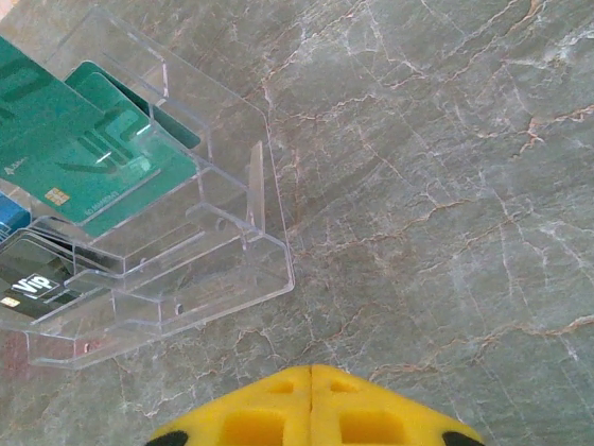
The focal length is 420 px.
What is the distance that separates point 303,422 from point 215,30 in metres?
0.28

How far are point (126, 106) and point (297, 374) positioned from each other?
131 mm

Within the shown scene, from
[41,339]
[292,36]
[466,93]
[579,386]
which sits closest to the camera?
[579,386]

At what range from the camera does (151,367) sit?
24.8 cm

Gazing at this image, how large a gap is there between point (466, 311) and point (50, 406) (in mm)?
306

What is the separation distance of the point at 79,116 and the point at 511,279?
6.86 inches

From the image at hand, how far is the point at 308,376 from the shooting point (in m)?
0.08

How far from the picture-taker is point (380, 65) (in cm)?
19.6

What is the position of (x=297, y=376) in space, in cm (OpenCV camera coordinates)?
(0.0, 3.1, 8.3)

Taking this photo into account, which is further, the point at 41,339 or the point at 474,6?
the point at 41,339

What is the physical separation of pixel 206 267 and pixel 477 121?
158 millimetres

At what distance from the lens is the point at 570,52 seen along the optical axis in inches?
5.77

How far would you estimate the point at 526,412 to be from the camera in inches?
5.15

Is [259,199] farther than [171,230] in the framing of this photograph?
No

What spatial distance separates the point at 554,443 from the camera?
4.91 inches

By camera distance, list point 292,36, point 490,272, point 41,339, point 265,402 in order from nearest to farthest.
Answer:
point 265,402 < point 490,272 < point 292,36 < point 41,339

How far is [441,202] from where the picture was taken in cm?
16.3

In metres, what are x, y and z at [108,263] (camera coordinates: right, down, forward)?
(-0.109, 0.024, 0.244)

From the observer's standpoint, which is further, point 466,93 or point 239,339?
point 239,339

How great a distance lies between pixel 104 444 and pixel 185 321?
0.10 meters

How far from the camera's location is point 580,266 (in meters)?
0.13

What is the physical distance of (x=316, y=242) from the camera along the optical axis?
0.640 ft

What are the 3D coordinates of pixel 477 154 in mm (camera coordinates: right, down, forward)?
(71, -27, 159)
